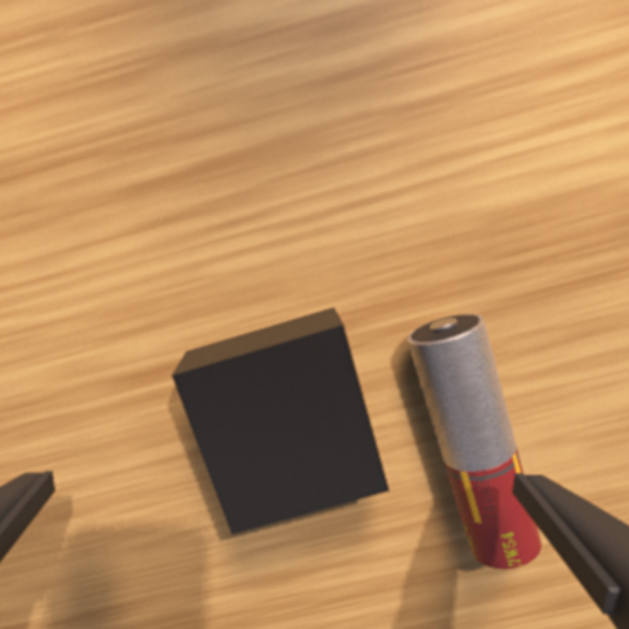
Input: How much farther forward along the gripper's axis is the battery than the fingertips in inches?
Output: Approximately 0.6 inches.
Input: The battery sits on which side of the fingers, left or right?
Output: Right.
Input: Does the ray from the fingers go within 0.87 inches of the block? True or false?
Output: True.
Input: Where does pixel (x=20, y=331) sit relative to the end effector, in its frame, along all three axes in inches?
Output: 2.6 inches to the left / 1.0 inches up / 1.2 inches forward.
